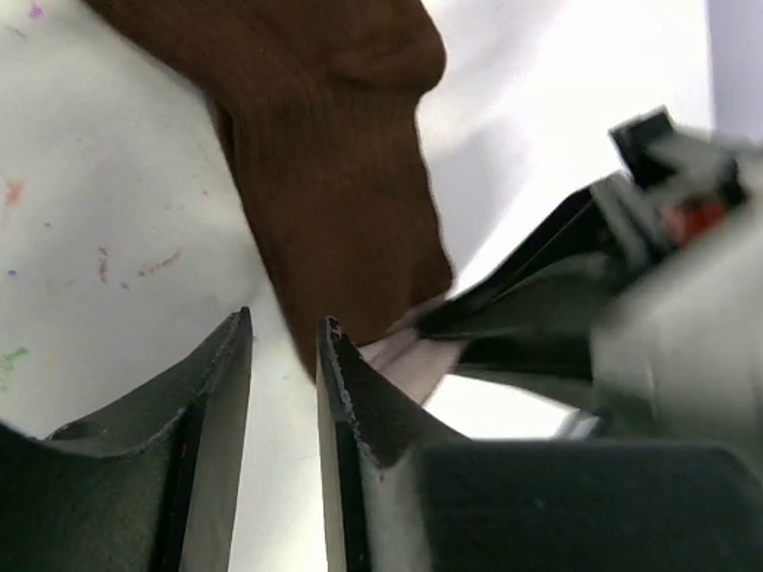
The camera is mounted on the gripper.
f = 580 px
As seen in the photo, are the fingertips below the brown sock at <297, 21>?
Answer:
yes
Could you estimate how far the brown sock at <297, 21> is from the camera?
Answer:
6.9 inches
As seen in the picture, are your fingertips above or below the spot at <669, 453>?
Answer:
above
